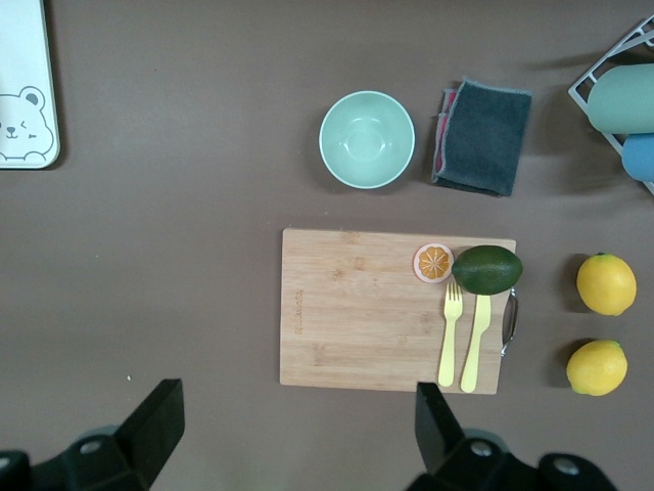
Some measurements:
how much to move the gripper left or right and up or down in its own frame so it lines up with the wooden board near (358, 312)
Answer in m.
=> right: 0.056 m; down: 0.082 m
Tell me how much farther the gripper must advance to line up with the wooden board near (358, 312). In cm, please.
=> 40.4 cm
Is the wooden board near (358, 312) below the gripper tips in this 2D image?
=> no
